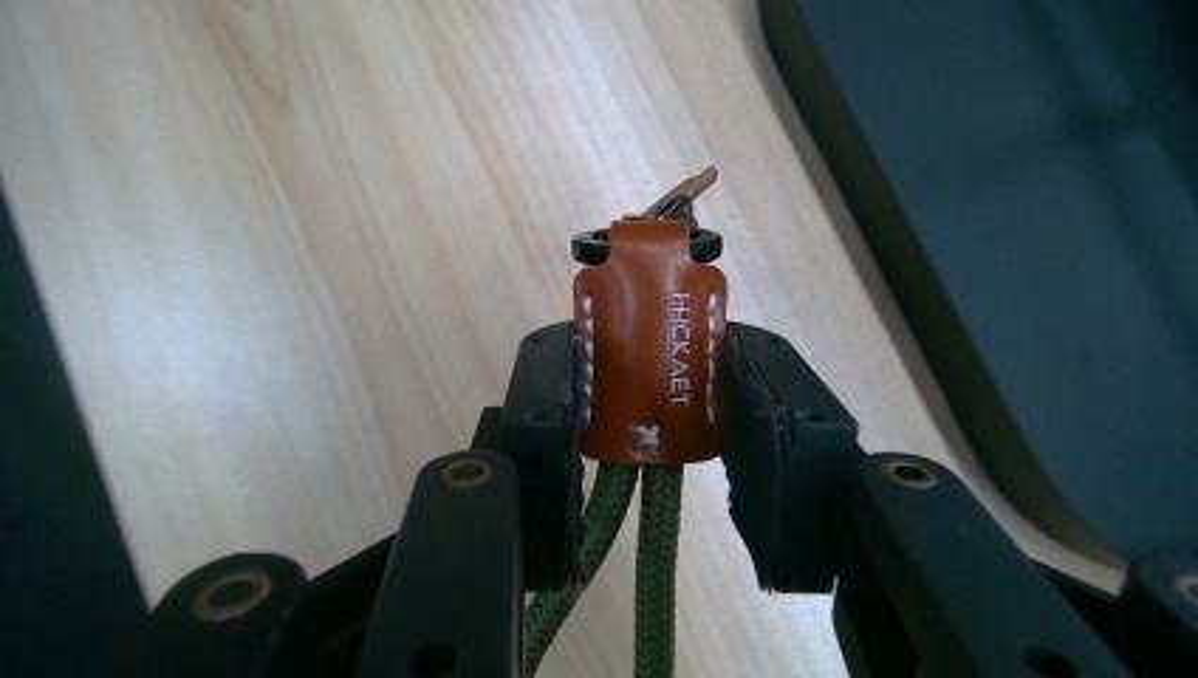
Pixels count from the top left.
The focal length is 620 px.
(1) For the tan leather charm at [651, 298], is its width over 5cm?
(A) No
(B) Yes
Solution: (A) No
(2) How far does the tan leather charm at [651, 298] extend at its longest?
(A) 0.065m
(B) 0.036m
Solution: (B) 0.036m
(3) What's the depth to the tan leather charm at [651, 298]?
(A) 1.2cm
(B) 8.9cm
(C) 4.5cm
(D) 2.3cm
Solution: (B) 8.9cm
